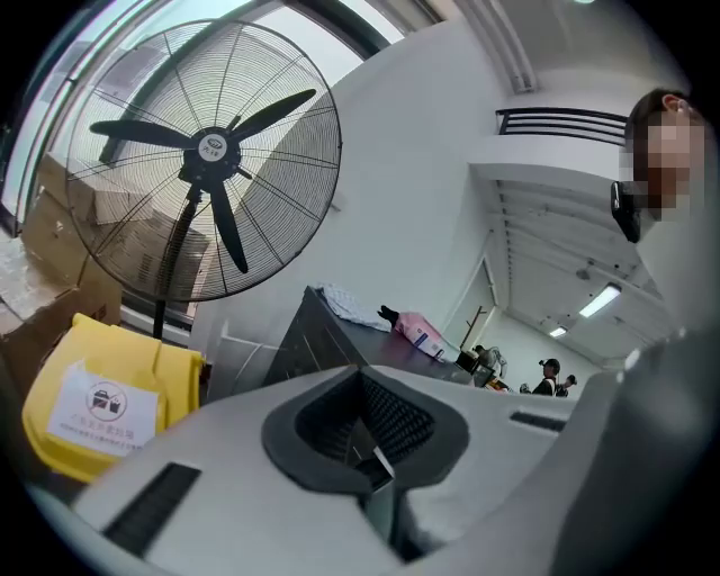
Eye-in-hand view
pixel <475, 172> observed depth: 1.250 m.
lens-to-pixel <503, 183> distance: 1.355 m.
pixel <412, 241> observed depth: 1.162 m.
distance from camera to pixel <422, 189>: 1.036 m.
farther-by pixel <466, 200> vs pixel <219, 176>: 1.056 m.
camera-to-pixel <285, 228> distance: 0.503 m.
